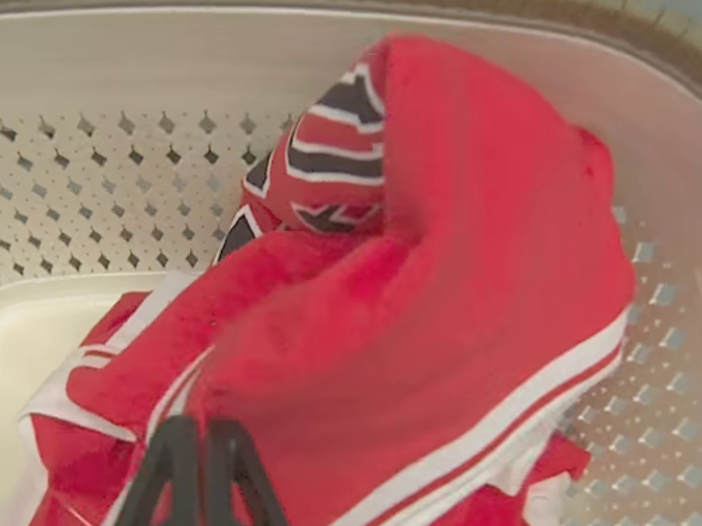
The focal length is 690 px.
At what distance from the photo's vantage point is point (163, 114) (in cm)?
20.8

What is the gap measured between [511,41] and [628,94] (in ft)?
0.095

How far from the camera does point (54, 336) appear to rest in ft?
0.817

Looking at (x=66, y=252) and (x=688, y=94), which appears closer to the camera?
(x=688, y=94)

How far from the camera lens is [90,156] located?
21.8 centimetres

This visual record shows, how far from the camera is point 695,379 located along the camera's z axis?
170 millimetres

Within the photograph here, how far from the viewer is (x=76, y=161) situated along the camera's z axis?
0.714 ft

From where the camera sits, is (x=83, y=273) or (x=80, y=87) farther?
(x=83, y=273)

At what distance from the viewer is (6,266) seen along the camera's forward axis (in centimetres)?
24.4

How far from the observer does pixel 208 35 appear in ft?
0.610

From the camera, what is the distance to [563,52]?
0.178m

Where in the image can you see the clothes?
(439, 322)

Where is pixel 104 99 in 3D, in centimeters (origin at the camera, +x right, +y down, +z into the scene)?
(-7.2, -4.8, 20.1)

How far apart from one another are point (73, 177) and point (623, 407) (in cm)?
17.8

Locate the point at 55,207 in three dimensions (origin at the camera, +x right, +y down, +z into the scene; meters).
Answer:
(-0.102, -0.020, 0.232)

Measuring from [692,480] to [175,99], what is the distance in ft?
0.544

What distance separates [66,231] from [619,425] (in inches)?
7.37
